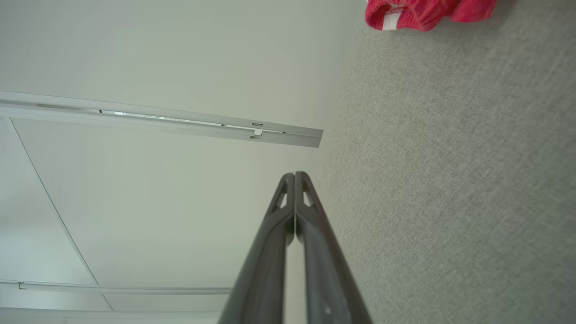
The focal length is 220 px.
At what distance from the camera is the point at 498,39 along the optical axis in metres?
0.122

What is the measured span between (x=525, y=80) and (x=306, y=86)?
2.004 feet

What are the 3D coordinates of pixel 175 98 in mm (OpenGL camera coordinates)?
(-351, 198, -683)

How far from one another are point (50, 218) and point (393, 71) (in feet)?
4.259

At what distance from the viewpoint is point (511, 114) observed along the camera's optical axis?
0.374 feet

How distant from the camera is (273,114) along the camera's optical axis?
0.734 m

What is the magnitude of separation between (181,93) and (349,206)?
0.627 m

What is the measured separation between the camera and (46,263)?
1.009m

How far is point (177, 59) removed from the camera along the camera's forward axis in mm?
621

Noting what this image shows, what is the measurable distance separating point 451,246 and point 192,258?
1.236 metres

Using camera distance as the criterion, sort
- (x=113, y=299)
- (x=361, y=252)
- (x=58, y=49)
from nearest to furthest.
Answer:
(x=361, y=252), (x=58, y=49), (x=113, y=299)

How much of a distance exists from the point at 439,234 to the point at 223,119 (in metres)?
0.687

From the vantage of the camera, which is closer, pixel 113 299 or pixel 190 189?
pixel 190 189

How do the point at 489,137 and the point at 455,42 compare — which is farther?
the point at 455,42

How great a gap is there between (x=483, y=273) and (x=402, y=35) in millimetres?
204

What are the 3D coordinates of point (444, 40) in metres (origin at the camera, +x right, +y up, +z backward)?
(0.114, 0.089, -0.159)

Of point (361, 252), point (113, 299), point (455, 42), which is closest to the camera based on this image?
point (455, 42)

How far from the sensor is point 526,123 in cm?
10.7

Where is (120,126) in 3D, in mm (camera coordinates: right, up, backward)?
(-546, 115, -709)

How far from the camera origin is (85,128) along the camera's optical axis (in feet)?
2.300

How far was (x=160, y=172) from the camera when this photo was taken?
2.698 ft

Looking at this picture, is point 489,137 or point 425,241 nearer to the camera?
point 489,137

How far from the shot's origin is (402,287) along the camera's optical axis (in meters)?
0.179
